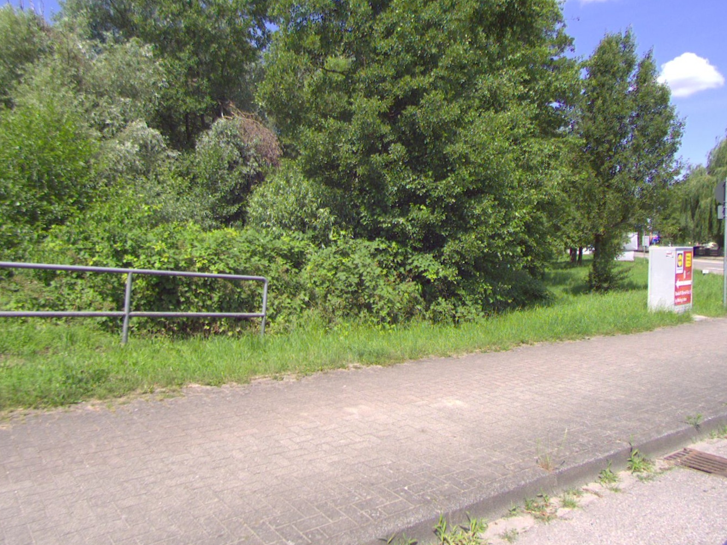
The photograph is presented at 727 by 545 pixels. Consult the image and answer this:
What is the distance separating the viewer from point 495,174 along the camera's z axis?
11.6 metres

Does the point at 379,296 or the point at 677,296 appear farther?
the point at 677,296

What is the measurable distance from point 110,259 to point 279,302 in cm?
277

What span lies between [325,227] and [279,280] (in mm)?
2605

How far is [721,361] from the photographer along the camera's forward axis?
7.49m

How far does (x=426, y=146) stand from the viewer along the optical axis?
1244 centimetres

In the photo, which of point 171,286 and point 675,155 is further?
point 675,155

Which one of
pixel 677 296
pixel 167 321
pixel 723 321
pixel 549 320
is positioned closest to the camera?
pixel 167 321

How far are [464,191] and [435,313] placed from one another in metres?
2.63

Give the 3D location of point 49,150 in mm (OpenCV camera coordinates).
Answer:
(-7206, -2686, 11869)

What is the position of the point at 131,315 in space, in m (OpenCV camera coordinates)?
(-2.84, 0.50, 6.44)

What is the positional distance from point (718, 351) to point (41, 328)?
9.06 metres

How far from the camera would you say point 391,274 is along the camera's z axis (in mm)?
10840

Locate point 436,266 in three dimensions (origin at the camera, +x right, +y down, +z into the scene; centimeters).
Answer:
(142, -12, 1086)

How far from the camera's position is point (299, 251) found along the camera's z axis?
10.9 m

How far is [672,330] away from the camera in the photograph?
32.2 feet

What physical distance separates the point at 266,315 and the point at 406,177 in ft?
14.4

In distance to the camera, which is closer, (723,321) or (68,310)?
(68,310)

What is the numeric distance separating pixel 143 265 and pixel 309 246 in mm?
3922

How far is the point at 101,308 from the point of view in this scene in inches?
286

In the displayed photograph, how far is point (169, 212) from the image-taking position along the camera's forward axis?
16.5m

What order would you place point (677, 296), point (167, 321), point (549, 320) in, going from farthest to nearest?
point (677, 296), point (549, 320), point (167, 321)

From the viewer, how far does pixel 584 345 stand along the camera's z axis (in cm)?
805
